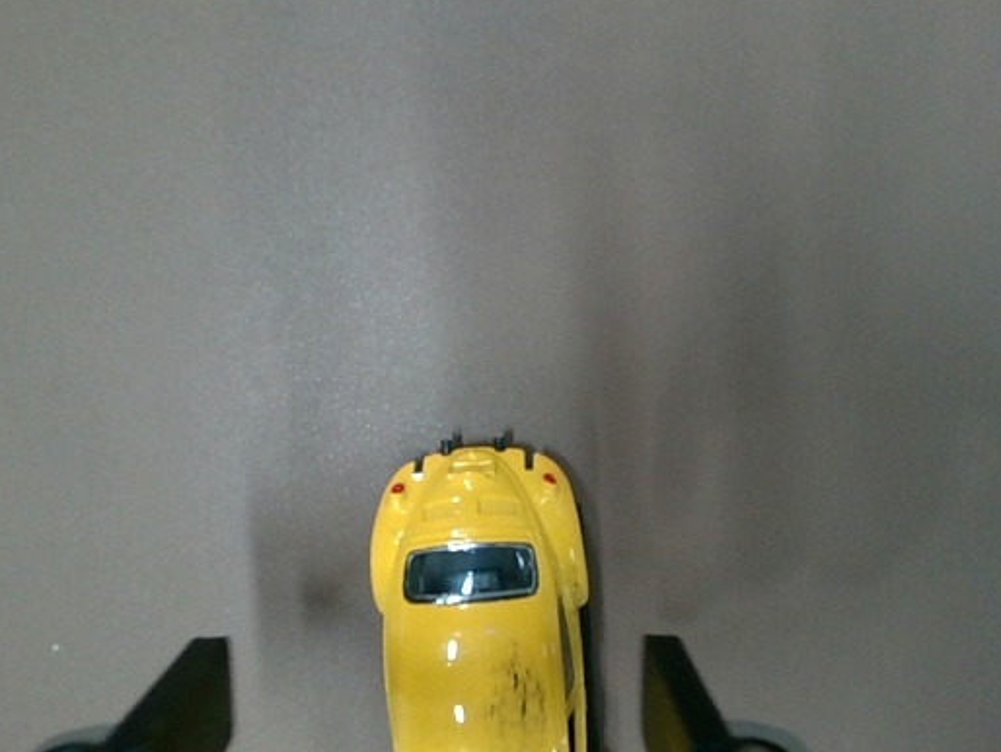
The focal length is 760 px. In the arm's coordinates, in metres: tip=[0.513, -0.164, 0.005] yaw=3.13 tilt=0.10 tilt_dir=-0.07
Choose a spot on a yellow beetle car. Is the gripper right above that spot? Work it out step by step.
Yellow beetle car: at (483, 676)
Where the gripper would land: (437, 656)
Offset right in the picture: about 0.012 m
Offset up in the picture: about 0.004 m
Picture right, in the arm's axes = (cos(yaw), sin(yaw)) = (cos(3.13), sin(3.13)) = (-1.000, 0.012)
Picture up, in the arm's axes = (-sin(yaw), cos(yaw)) = (-0.012, -1.000)
Move = offset right * picture right + offset up * picture up = 0.012 * (-1.000, 0.012) + 0.004 * (-0.012, -1.000) = (-0.012, -0.004) m
New position = tip + move = (0.513, -0.164) + (-0.012, -0.004) = (0.501, -0.168) m
Length of the move = sqrt((-0.012)^2 + (-0.004)^2) = 0.013 m
Lined up (within 0.02 m)? 0.013 < 0.02, so yes
